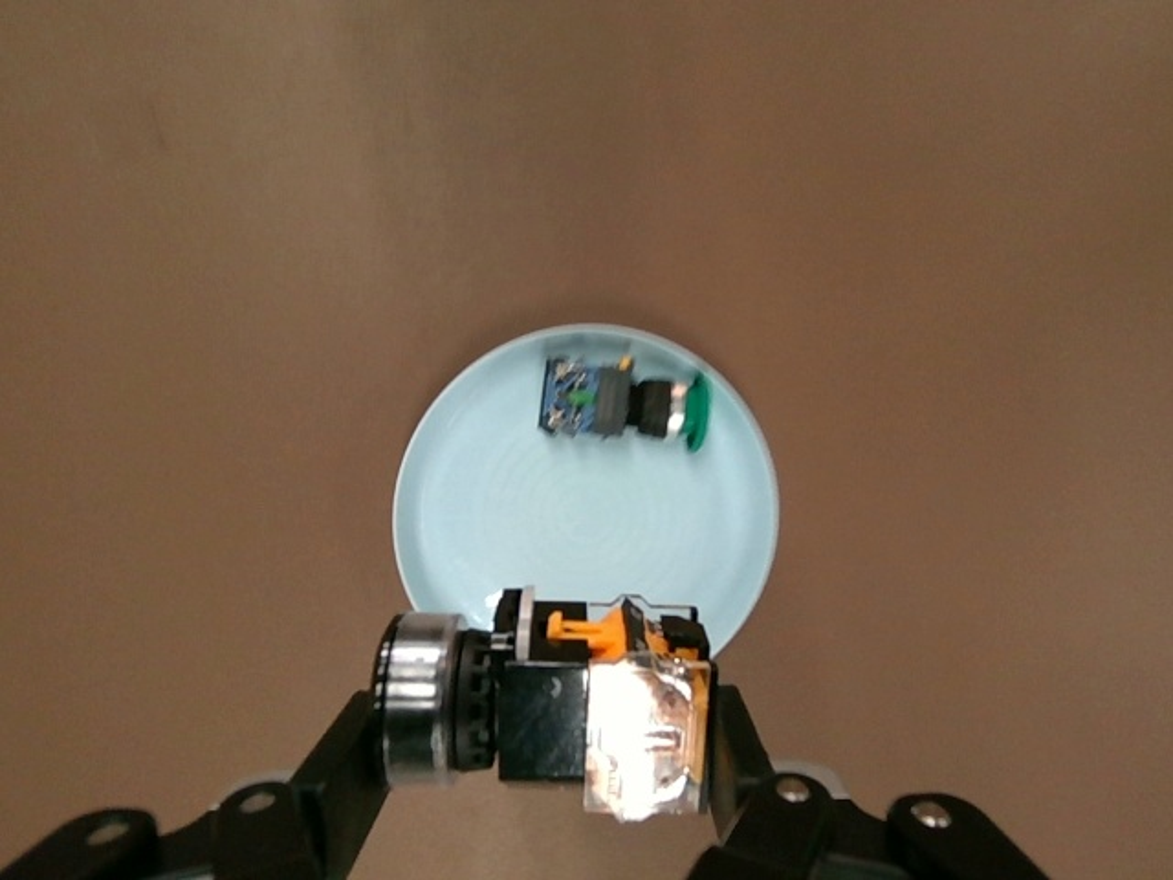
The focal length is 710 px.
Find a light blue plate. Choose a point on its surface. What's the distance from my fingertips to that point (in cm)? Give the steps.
Where the fingertips would meet: pixel (547, 716), depth ~ 16.4 cm
Light blue plate: pixel (589, 517), depth ~ 35.5 cm
Forward = object depth - fingertip depth = 35.5 - 16.4 = 19.1 cm
Right of the fingertips ~ 0.9 cm
Down from the fingertips ~ -2.7 cm
Straight-line distance = sqrt(forward**2 + right**2 + down**2) = sqrt(19.1**2 + 0.9**2 + (-2.7)**2) = 19.3 cm
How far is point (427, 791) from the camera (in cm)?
35.9
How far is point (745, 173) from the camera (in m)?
0.350
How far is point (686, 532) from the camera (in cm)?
36.0
